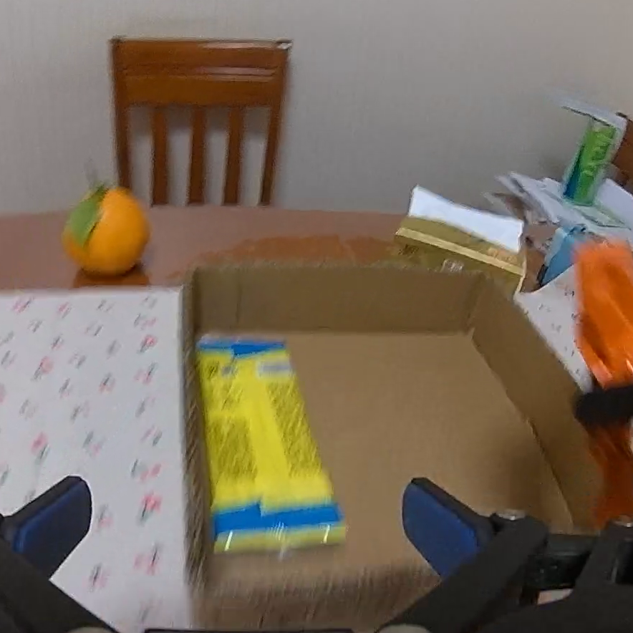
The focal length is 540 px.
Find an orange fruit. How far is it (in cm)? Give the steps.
Pixel: (108, 230)
Endpoints: (77, 263), (138, 203)
Size in pixels = sqrt((138 - 77)^2 + (263 - 203)^2) = 86 px
Actual size: about 7.8 cm
Depth = focal length * actual size / size in pixels = 540 * 7.8 / 86 = 49.0 cm
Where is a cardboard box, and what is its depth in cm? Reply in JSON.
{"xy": [422, 372], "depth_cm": 40.2}
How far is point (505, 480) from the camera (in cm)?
31.9
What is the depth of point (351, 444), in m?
0.34
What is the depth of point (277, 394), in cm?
34.2
